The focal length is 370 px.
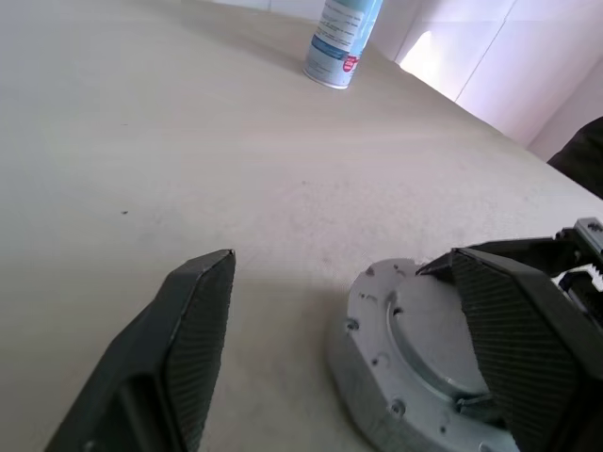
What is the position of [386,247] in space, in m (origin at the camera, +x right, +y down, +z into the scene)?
(0.055, 0.012, 0.241)

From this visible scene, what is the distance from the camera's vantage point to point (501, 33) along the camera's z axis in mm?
818

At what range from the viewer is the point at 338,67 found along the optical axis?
0.402 m

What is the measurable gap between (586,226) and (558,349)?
13.7cm

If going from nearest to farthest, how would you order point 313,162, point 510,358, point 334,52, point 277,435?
1. point 510,358
2. point 277,435
3. point 313,162
4. point 334,52

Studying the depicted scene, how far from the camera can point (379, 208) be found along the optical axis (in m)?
0.271

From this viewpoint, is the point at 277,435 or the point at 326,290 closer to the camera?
the point at 277,435

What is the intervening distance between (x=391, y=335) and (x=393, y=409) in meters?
0.028

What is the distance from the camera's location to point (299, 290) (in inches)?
7.46

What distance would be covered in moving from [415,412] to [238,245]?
118 millimetres

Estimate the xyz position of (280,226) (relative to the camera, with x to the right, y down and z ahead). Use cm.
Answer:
(-1.3, -0.1, 22.2)

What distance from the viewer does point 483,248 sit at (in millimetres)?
177

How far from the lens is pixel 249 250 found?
0.200 metres

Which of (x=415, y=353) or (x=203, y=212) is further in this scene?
(x=203, y=212)

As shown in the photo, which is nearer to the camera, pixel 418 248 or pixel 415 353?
pixel 415 353

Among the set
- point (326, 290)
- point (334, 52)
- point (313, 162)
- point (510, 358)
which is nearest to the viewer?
point (510, 358)

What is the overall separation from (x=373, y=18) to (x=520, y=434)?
392 mm

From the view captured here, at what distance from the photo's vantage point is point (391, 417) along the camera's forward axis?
0.407 ft

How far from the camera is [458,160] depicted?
1.279 feet

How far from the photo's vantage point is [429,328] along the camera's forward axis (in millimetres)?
144

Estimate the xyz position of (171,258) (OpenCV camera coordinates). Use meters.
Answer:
(-0.063, 0.015, 0.181)

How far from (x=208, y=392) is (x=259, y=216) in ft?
0.500

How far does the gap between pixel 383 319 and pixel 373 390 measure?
2.9cm
